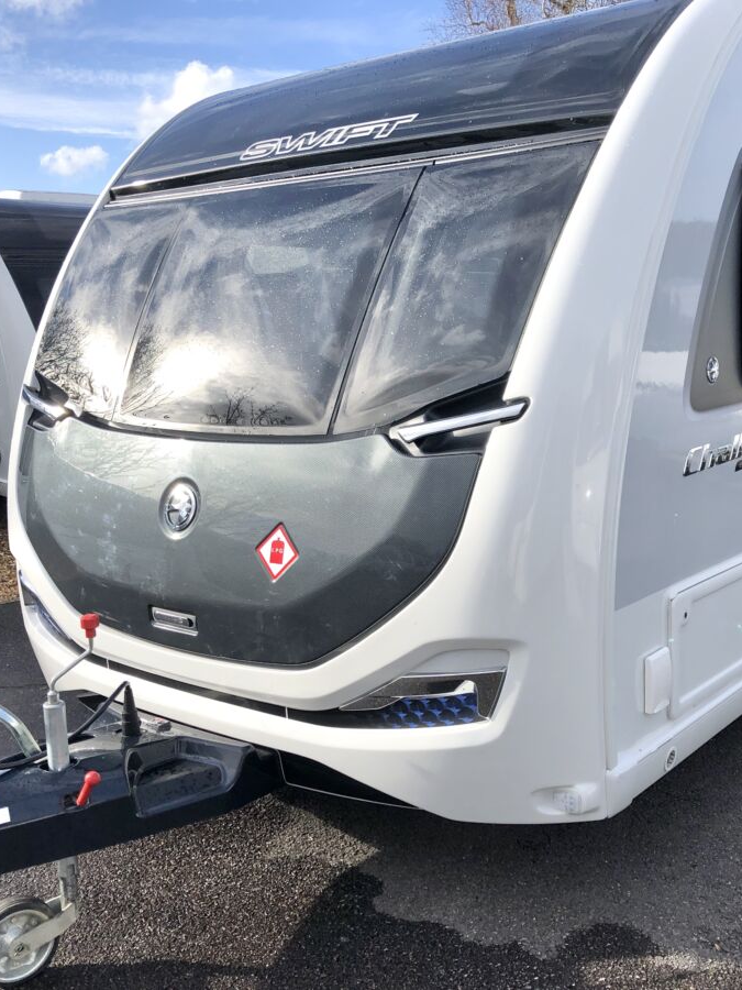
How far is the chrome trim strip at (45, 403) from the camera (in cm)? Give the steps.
Edge pixels: (21, 395), (70, 415)
Real size ≈ 17.3 cm
Size in pixels = √((70 − 21)² + (415 − 395)²) = 53 px
Focal length ≈ 1070 px
Depth = focal length × real size / size in pixels = 1070 × 17.3 / 53 = 349.3 cm
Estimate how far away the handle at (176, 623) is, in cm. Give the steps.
Edge pixels: (151, 616), (197, 626)
Real size ≈ 12.9 cm
Size in pixels = √((197 − 151)² + (626 − 616)²) = 47 px
Depth = focal length × real size / size in pixels = 1070 × 12.9 / 47 = 293.7 cm
